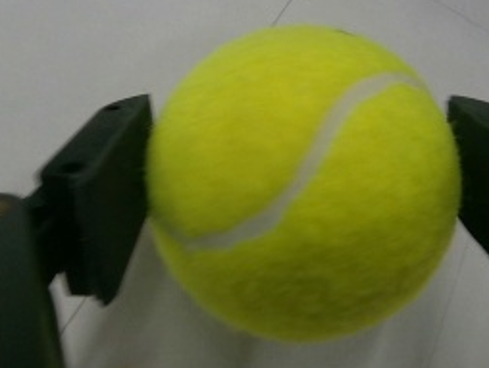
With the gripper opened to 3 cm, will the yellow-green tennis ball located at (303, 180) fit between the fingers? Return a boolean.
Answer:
false
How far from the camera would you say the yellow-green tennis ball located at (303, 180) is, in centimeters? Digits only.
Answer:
7.2
